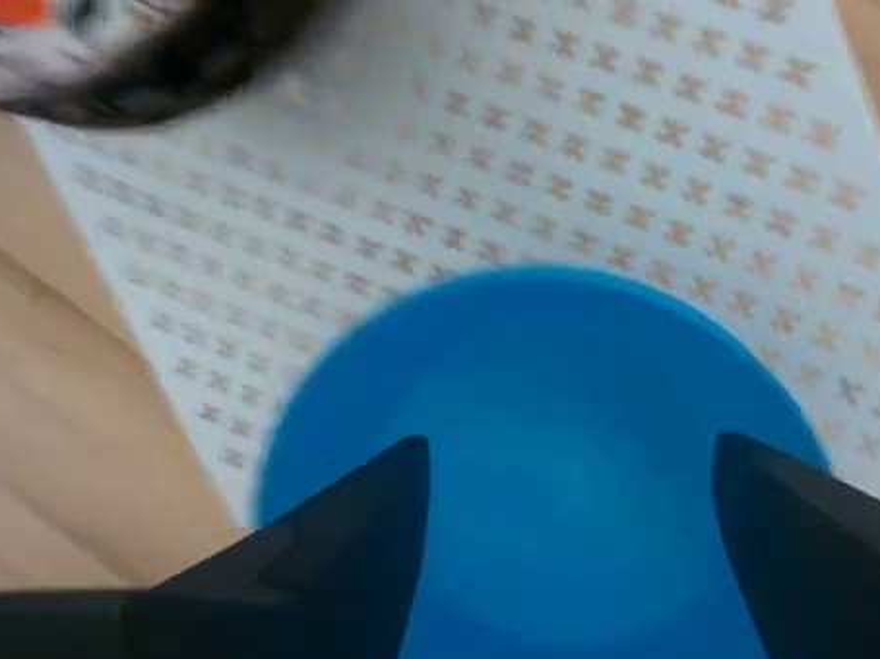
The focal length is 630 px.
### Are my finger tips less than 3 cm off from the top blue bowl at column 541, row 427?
no

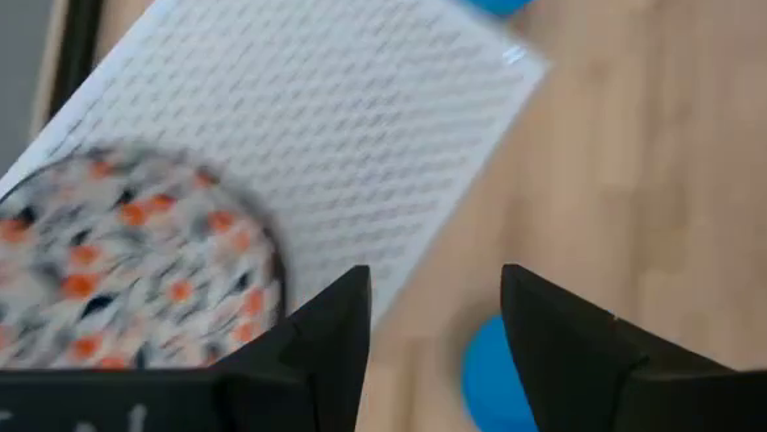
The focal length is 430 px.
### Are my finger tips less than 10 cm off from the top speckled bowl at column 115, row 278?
no

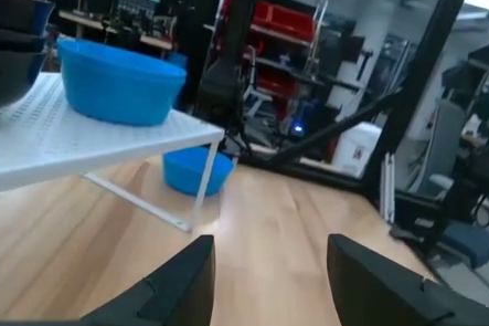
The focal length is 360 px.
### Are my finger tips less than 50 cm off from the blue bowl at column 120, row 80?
yes

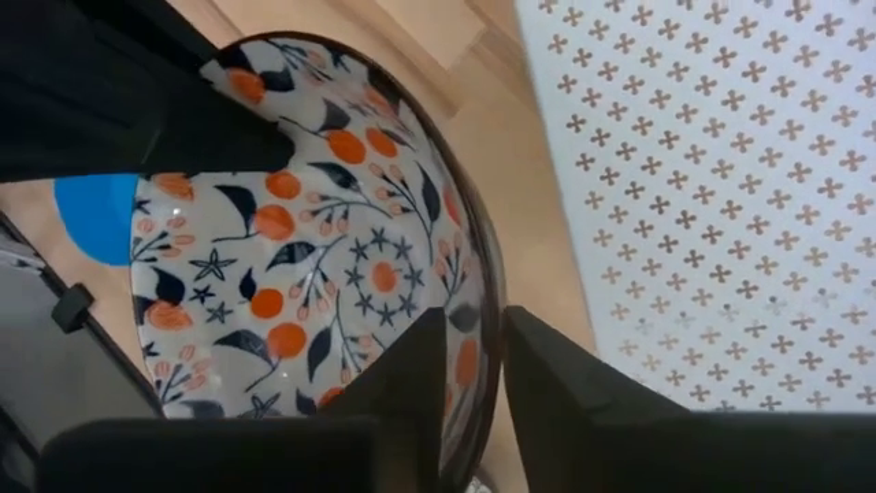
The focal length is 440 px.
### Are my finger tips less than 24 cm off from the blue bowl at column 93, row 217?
no

